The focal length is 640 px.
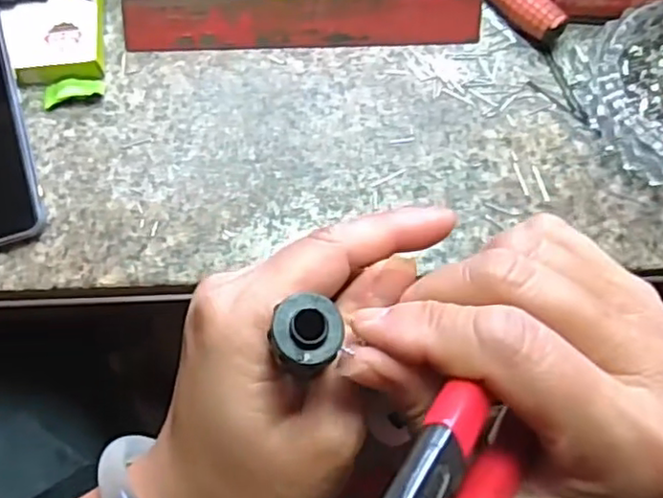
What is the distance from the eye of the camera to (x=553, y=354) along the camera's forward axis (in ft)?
0.519

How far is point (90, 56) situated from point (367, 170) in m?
0.188

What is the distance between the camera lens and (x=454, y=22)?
0.420 m

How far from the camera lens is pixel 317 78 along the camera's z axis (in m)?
0.407

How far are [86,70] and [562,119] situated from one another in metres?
0.300

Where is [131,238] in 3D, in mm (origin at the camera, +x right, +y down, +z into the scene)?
(-117, -6, 362)

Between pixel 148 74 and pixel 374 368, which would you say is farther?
pixel 148 74

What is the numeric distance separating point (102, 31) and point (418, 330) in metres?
0.338

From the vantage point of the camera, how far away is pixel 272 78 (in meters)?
0.404

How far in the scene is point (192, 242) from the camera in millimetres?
365

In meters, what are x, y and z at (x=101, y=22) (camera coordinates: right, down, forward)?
(-0.155, -0.153, 0.405)

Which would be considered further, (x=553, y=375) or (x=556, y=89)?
(x=556, y=89)

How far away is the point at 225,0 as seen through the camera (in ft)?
1.284

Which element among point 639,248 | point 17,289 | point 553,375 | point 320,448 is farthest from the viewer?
point 639,248

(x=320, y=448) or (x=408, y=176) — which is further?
(x=408, y=176)

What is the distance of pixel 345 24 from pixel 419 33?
5.0 centimetres

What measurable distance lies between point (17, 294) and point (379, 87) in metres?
0.254

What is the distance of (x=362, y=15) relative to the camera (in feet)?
1.329

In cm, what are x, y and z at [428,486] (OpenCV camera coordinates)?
(1.9, 4.8, 14.1)

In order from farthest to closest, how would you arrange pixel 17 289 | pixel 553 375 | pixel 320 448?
pixel 17 289 → pixel 320 448 → pixel 553 375

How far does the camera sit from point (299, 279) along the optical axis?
0.615 ft

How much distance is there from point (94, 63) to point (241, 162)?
11.5 centimetres

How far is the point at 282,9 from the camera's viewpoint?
1.303 ft
